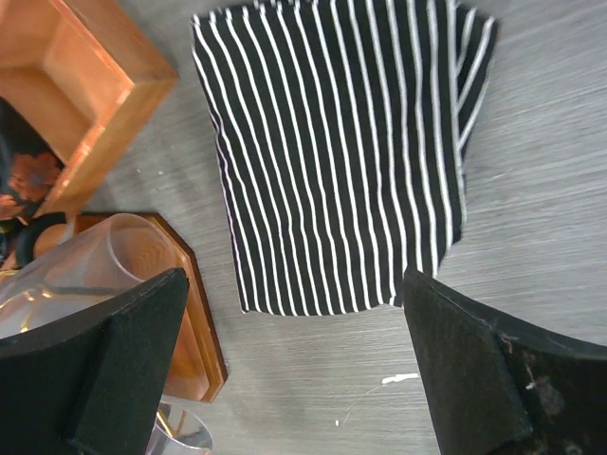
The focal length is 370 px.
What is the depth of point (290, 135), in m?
0.24
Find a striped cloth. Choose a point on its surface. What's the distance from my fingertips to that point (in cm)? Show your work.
Where the fingertips would meet: pixel (292, 276), depth ≈ 14.9 cm
Striped cloth: pixel (344, 101), depth ≈ 22.4 cm
Forward = object depth - fingertip depth = 22.4 - 14.9 = 7.5 cm
Right of the fingertips ≈ 3.0 cm
Down from the fingertips ≈ -9.6 cm
Distance = √(forward² + right² + down²) = √(7.5² + 3.0² + (-9.6)²) = 12.5 cm
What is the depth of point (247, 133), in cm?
25.1
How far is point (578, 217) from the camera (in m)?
0.21
